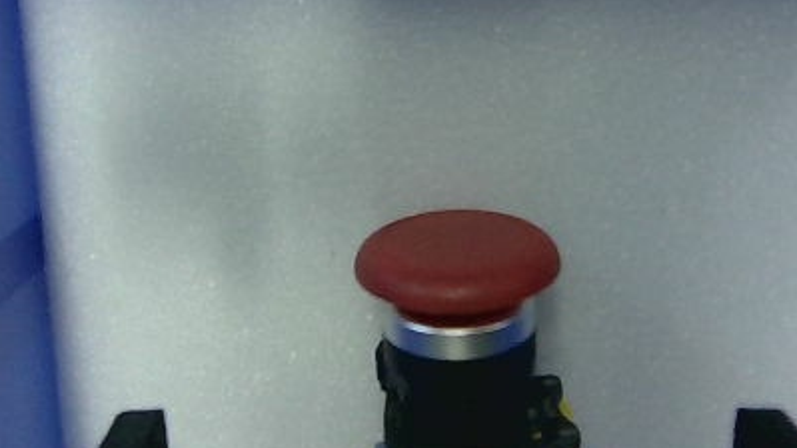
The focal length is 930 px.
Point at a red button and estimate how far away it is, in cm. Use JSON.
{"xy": [458, 267], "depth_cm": 16.4}
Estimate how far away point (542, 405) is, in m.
0.185
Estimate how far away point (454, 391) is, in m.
0.170
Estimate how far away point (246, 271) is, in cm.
19.7
